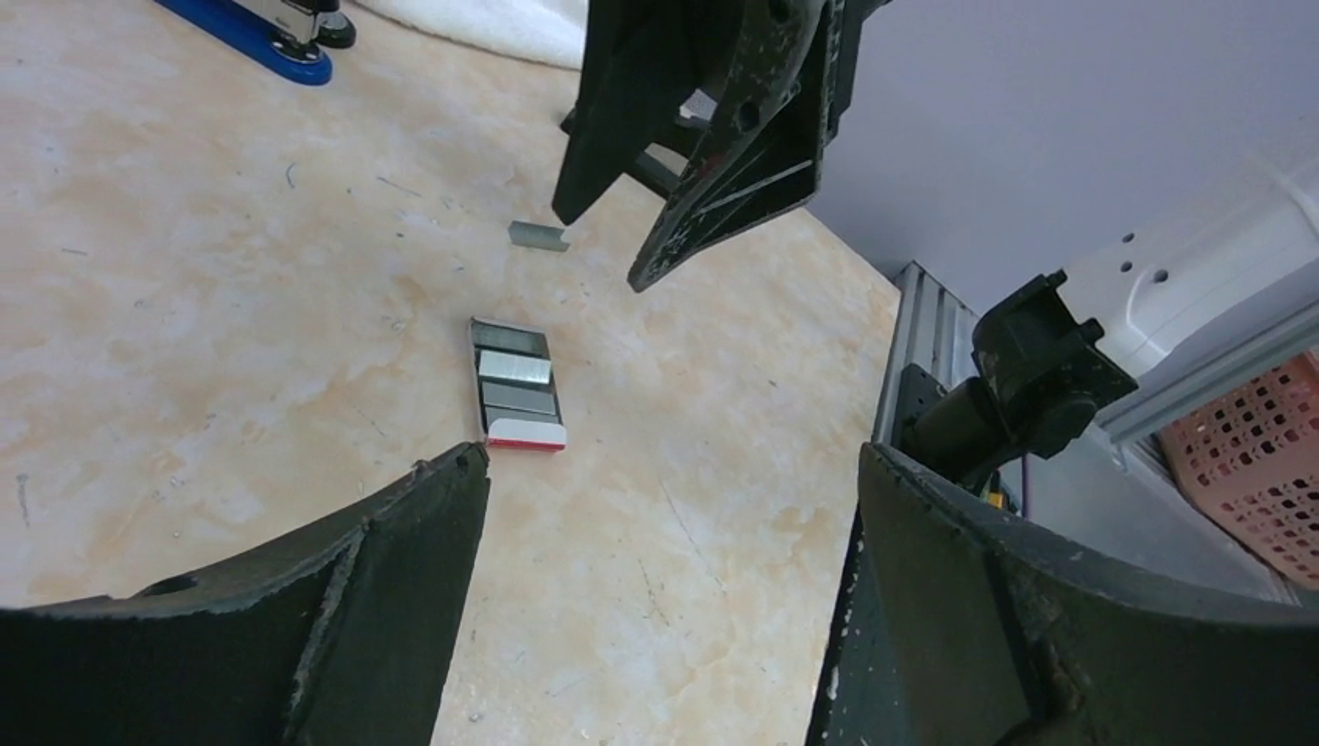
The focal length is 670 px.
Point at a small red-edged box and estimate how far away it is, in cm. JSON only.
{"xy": [520, 412], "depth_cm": 31.8}
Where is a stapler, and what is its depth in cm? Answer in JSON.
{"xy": [290, 34], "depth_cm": 37.0}
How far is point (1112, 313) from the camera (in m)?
0.382
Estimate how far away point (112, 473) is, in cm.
21.8
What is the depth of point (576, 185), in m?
0.252
